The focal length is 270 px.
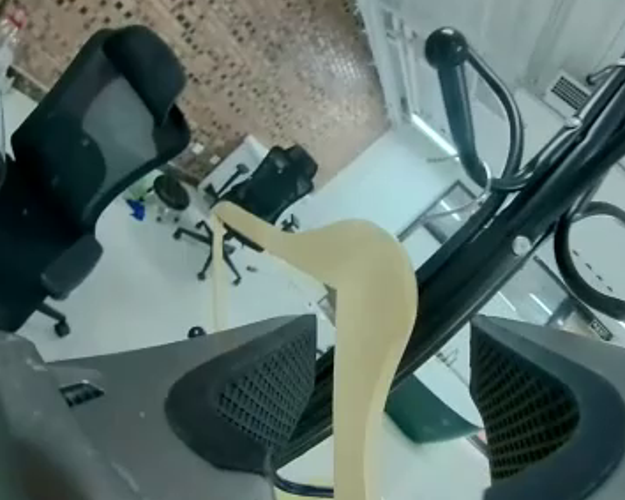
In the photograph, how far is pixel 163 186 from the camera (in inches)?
109.43

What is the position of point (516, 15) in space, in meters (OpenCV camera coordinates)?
(1.850, -2.187, 1.432)

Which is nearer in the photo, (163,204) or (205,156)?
(163,204)

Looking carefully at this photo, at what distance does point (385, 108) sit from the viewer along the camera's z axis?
5.207 meters

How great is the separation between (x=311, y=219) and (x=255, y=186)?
333.9 cm

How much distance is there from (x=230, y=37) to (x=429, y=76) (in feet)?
11.012

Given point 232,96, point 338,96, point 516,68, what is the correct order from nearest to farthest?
point 516,68, point 232,96, point 338,96

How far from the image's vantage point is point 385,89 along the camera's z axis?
4.524m

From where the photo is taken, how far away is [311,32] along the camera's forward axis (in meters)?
2.788

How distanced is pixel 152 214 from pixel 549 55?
14.393ft

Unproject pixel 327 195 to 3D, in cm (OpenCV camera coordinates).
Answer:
(33.6, -130.8, 647.7)

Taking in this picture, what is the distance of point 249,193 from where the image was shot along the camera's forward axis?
3292 millimetres

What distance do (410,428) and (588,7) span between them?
5317mm

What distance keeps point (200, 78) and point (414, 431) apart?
5.372 meters

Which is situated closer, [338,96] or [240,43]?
[240,43]

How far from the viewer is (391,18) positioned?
303.2cm

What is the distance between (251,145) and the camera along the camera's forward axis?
12.532ft

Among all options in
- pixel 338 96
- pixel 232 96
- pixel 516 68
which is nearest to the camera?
pixel 516 68

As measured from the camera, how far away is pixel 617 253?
260.3 cm

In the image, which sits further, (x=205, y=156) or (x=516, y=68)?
(x=205, y=156)

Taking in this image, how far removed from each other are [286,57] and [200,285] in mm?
2869

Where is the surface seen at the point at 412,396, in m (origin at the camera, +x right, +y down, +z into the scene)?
(1.292, 2.143, 3.594)

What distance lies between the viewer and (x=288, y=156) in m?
3.242
